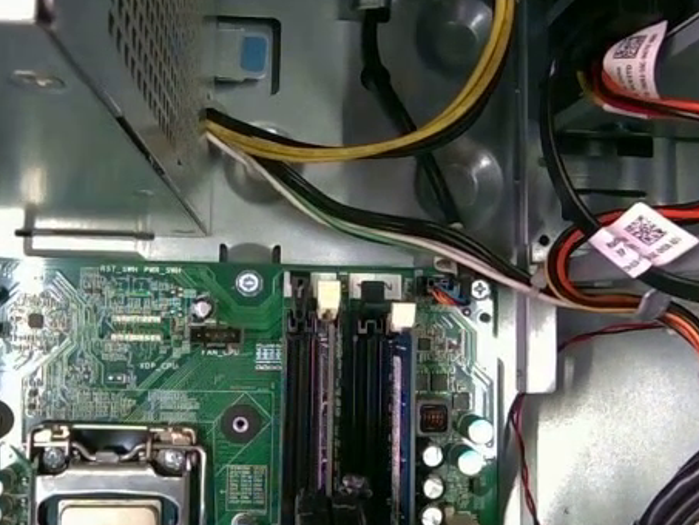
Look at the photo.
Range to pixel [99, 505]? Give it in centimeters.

17.2 cm

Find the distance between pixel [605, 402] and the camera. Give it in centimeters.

22.1 cm

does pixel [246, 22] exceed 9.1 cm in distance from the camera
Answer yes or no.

Yes

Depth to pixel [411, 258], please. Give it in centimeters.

20.1 cm

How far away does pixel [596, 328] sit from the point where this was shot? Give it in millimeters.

219 mm

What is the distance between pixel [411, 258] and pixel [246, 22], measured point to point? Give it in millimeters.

98 mm

